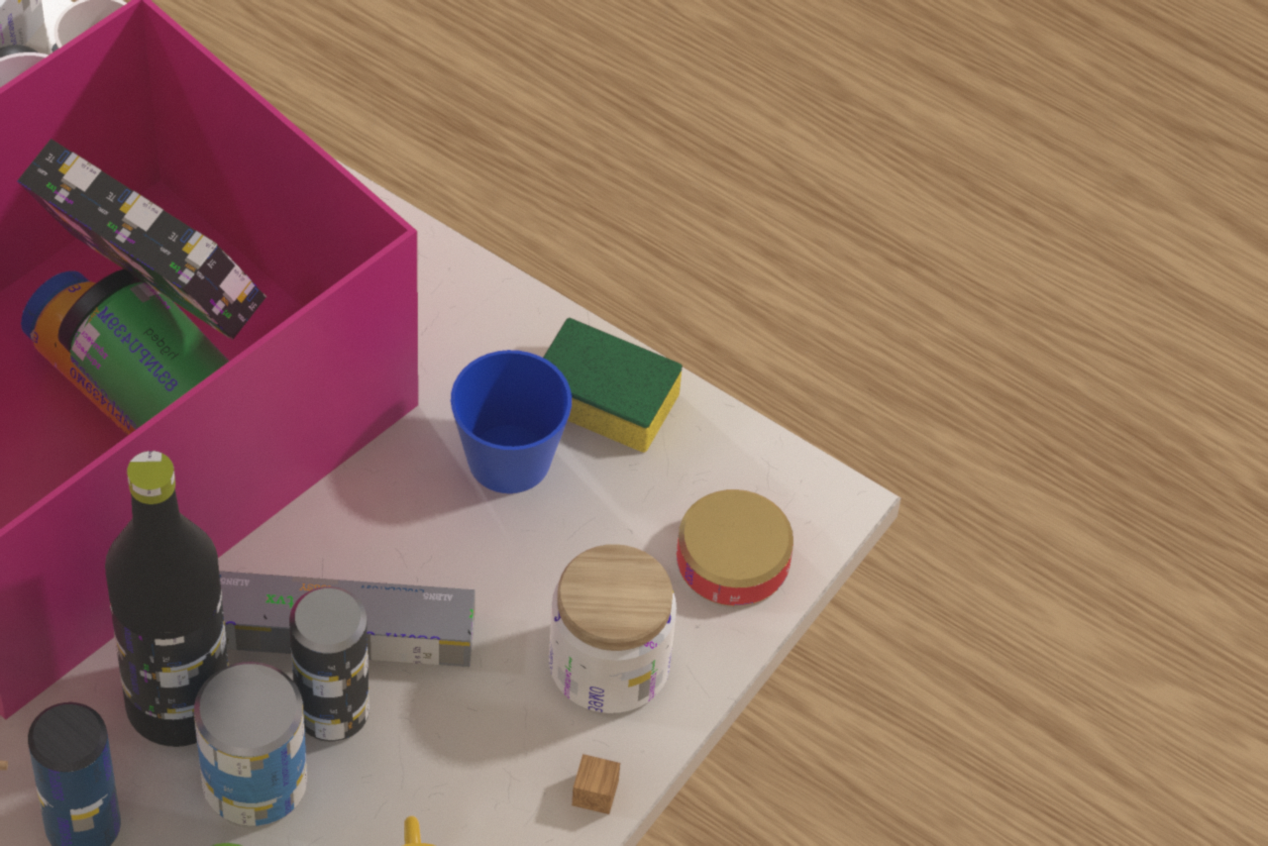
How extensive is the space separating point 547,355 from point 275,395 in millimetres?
252

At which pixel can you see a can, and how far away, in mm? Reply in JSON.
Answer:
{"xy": [331, 662], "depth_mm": 2433}

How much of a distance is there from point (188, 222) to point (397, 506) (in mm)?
311

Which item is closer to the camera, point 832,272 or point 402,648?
point 402,648

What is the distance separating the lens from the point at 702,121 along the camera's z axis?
373.9 centimetres

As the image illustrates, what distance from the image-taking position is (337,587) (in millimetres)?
2450

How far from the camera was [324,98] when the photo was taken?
3732mm

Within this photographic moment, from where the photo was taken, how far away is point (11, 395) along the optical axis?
105.56 inches

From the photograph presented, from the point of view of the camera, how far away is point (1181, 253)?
144.51 inches

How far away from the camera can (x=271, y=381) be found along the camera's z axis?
2.499 meters

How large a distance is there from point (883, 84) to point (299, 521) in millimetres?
1327

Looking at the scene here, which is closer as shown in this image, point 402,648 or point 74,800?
point 74,800

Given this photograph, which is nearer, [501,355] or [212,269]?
[212,269]

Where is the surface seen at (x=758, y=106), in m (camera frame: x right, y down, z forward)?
(0.132, -0.335, 3.753)

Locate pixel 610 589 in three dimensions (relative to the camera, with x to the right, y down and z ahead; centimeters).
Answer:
(-1.6, 11.7, 249.5)

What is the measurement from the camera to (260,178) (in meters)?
2.655

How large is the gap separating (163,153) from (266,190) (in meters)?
0.144

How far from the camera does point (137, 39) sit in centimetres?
265.2

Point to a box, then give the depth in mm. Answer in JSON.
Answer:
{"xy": [142, 239], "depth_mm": 2474}
